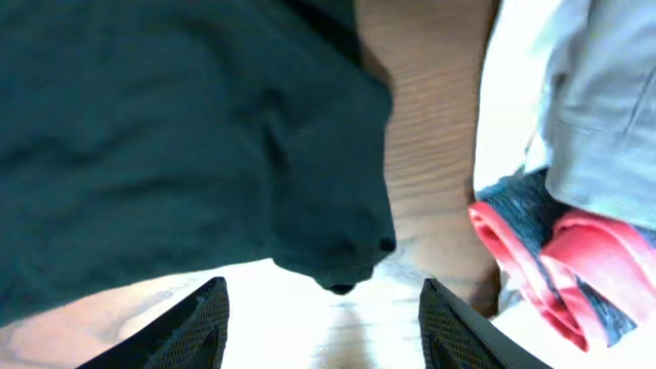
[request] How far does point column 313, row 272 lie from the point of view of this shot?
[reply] 24.1cm.
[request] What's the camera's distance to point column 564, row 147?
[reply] 16.0cm.
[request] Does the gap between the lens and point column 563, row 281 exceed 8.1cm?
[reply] Yes.
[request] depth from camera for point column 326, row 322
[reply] 26.5cm.
